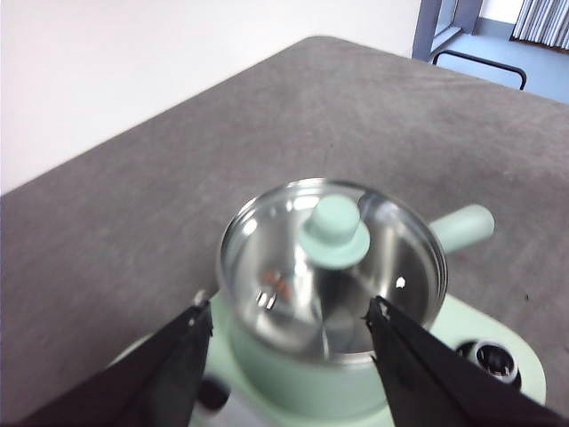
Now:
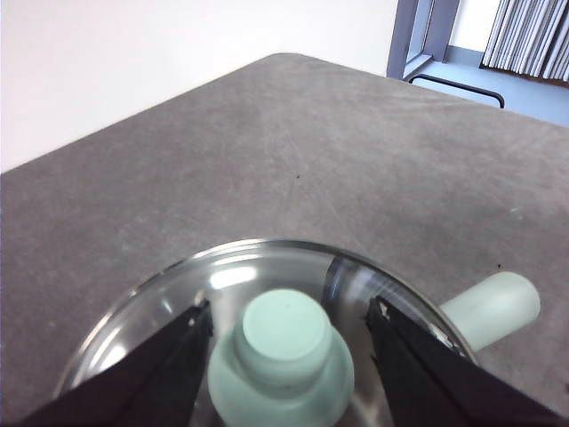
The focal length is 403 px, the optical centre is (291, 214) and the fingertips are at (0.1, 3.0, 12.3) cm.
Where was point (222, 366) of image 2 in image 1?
[304, 233]
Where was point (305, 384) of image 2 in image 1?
[345, 238]
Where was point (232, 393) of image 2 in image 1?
[311, 242]
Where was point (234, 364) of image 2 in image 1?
[311, 231]
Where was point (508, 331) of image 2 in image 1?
[470, 241]
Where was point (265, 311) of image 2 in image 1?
[327, 204]
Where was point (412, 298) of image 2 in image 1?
[407, 214]
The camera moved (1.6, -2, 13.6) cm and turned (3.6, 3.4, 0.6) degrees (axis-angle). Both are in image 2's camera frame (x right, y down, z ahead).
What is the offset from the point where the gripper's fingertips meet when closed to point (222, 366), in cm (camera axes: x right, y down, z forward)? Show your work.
Same point in image 1: (304, 233)
Lens distortion: small
Corrected for the turn = (304, 233) rotated by (-3.6, -3.4, -0.6) degrees = (280, 258)
Parallax in y = 258 - 366 = -108 px
Pixels from centre = 258 - 214 = 44 px
Depth = (focal length * move down - pixels from centre * move ahead) / parallax = (403 * (-2) - 44 * 13.6) / (-108) = (-806 - 598.4) / (-108) = -1404.4 / (-108) = 13.0 cm
Right of the camera = (x - centre x) * depth / focal length = (222 - 291) * 13.0 / 403 = -2.2 cm
Down from the camera = (y - centre y) * depth / focal length = (366 - 214) * 13.0 / 403 = 4.9 cm
Offset = (right, down, depth) - fingertips = (-2.2, 4.9, 13.0) - (0.1, 3.0, 12.3) = (-2.3, 1.9, 0.7) cm
If I closed now, would that point be between the fingertips? no
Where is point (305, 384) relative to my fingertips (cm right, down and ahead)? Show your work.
Same point in image 1: (345, 238)
Lens distortion: small
Corrected for the turn = (345, 238) rotated by (-3.6, -3.4, -0.6) degrees = (321, 263)
Parallax in y = 263 - 384 = -121 px
Pixels from centre = 263 - 214 = 49 px
Depth = (focal length * move down - pixels from centre * move ahead) / parallax = (403 * (-2) - 49 * 13.6) / (-121) = (-806 - 666.4) / (-121) = -1472.4 / (-121) = 12.2 cm
Right of the camera = (x - centre x) * depth / focal length = (305 - 291) * 12.2 / 403 = 0.4 cm
Down from the camera = (y - centre y) * depth / focal length = (384 - 214) * 12.2 / 403 = 5.1 cm
Offset = (right, down, depth) - fingertips = (0.4, 5.1, 12.2) - (0.1, 3.0, 12.3) = (0.3, 2.1, -0.1) cm
If I closed now, would that point be between the fingertips? no
